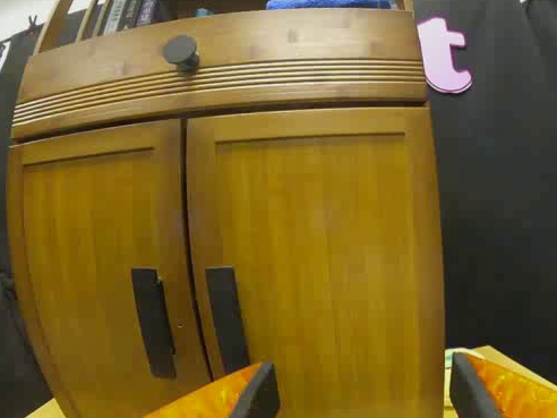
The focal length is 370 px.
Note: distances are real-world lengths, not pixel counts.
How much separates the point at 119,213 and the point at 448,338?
106.0cm

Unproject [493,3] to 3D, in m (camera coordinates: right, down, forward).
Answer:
(0.731, -0.867, 0.964)

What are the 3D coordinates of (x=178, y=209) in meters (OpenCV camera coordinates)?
(-0.120, 0.000, 0.425)

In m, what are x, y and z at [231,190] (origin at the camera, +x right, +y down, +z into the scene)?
(-0.054, -0.023, 0.414)

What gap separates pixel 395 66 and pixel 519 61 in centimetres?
93.9

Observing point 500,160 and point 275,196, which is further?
point 500,160

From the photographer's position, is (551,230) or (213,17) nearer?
(213,17)

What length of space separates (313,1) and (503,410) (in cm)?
58.0

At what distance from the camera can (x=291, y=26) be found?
419mm

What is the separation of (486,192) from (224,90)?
0.903 metres

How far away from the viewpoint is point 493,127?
975mm

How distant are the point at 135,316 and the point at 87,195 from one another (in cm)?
18.4

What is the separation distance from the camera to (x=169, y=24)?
1.425 ft

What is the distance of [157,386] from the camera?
438 millimetres

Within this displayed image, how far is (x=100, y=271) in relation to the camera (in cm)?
43.4

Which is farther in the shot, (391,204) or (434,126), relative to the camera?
(434,126)

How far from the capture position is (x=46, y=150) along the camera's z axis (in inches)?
17.10

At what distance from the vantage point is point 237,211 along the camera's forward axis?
16.27 inches

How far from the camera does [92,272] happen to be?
0.435 metres

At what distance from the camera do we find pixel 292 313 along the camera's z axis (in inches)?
16.07

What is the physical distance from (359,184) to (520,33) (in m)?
1.154
